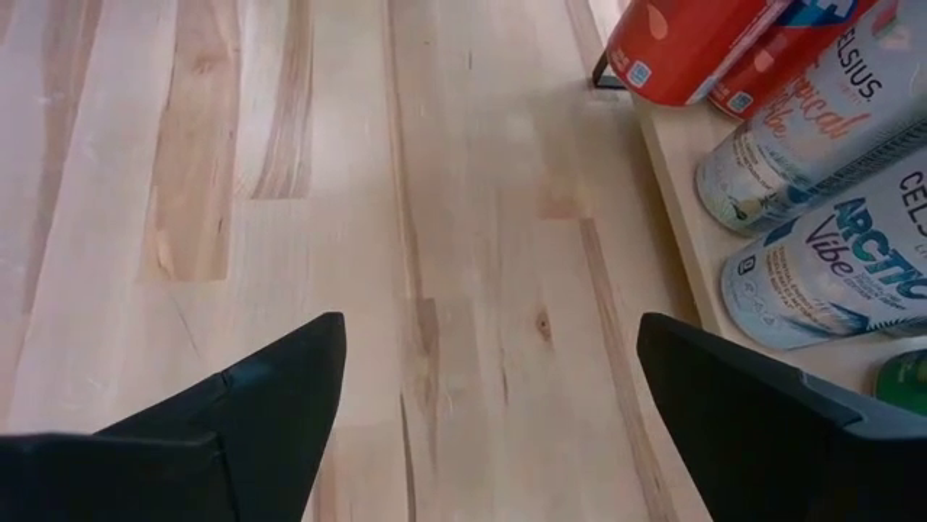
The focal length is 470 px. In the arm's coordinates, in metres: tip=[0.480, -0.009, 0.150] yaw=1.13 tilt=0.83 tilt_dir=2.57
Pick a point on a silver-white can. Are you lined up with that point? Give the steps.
Silver-white can: pixel (832, 268)
Spot straight below the gripper: (441, 423)
Offset right in the image ~ 0.142 m
Offset up in the image ~ 0.045 m
Image right, in the arm's axes = (cos(yaw), sin(yaw)) = (cos(1.13), sin(1.13)) = (0.427, 0.904)
Image up, in the arm's axes = (-sin(yaw), cos(yaw)) = (-0.904, 0.427)
Move = offset right * image right + offset up * image up = 0.142 * (0.427, 0.904) + 0.045 * (-0.904, 0.427) = (0.020, 0.148) m
Goal = tip + move = (0.480, -0.009) + (0.020, 0.148) = (0.500, 0.139) m
Length of the move = sqrt(0.020**2 + 0.148**2) = 0.149 m
Lined up (within 0.02 m)? 0.149 >= 0.02, so no
